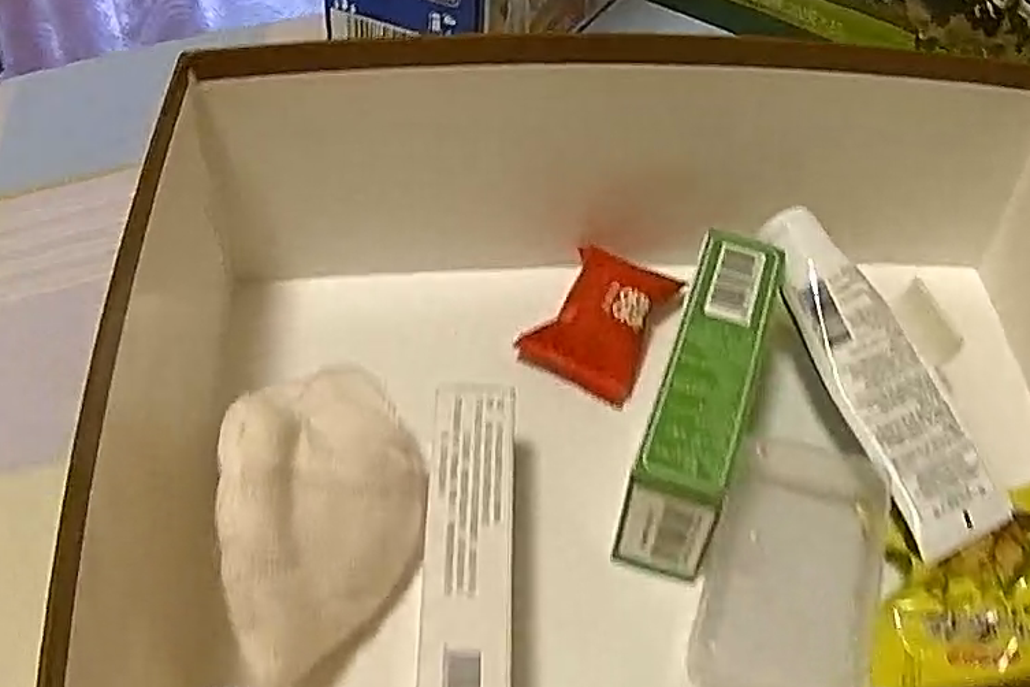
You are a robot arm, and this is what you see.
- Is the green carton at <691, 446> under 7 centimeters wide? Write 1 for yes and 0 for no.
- 1
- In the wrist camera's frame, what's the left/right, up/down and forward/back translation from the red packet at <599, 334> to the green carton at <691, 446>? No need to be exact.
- 3 centimeters to the right; 4 centimeters down; 8 centimeters back
